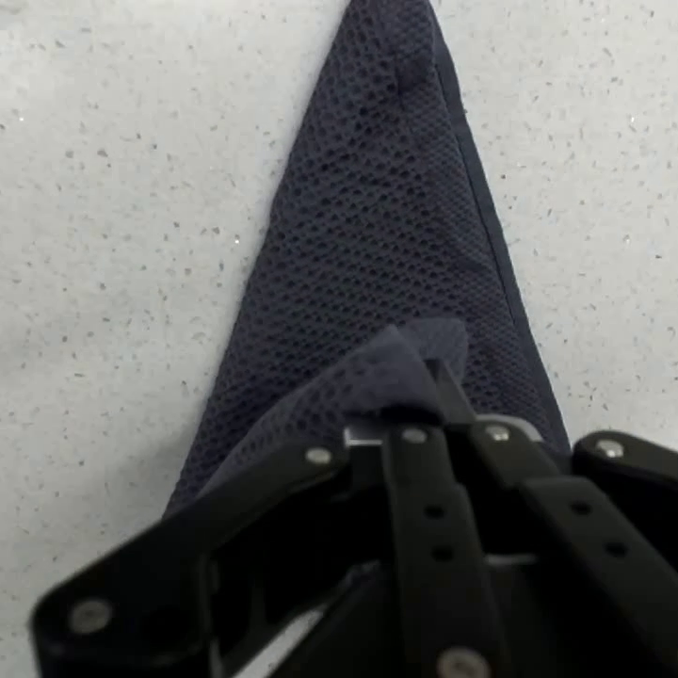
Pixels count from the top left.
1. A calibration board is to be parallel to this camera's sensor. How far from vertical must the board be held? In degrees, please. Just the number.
71
